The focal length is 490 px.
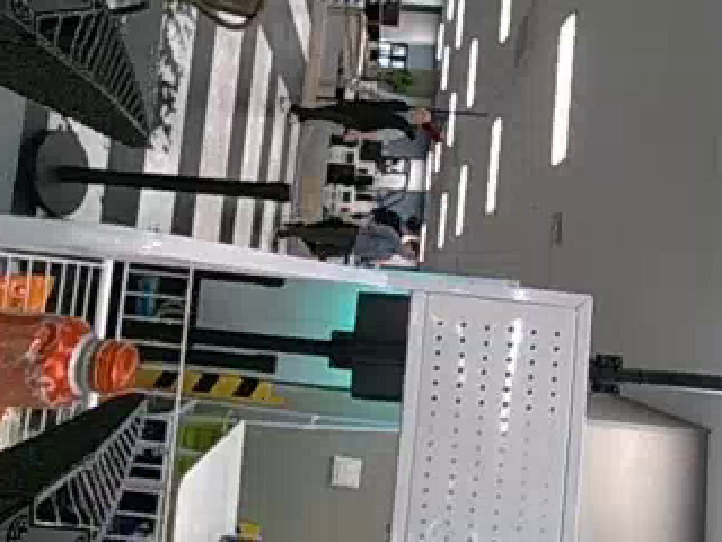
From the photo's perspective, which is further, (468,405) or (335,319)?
(335,319)

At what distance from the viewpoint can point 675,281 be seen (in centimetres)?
263.6

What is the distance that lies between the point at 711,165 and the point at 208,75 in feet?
9.729

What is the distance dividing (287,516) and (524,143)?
14.676ft

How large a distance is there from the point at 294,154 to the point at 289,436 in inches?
183.72

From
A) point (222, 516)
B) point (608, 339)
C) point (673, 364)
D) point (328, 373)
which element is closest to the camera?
point (222, 516)

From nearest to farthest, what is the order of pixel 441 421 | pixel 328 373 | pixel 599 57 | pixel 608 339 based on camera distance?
pixel 441 421 < pixel 328 373 < pixel 608 339 < pixel 599 57

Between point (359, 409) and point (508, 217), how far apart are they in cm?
385.3

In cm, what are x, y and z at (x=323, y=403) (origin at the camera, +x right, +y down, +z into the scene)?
(-17.0, 59.4, 219.9)

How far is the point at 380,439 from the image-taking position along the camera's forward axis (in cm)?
216.5

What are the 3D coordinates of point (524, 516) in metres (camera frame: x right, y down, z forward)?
(0.172, 0.258, 0.518)

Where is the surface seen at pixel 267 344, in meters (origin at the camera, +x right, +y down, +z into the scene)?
(-0.280, 0.219, 1.452)

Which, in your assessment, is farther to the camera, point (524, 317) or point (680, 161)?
point (680, 161)

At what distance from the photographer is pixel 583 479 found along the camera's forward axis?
6.992 feet

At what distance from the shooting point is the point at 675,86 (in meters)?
2.849

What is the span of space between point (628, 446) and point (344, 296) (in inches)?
54.59

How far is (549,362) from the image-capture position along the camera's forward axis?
1.721ft

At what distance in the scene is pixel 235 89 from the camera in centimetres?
378.4

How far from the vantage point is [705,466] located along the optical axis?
211.6cm

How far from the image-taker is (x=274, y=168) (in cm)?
519.3

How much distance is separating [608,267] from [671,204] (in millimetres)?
673

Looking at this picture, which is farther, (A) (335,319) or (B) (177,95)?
(B) (177,95)

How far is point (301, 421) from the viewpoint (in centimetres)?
220.4
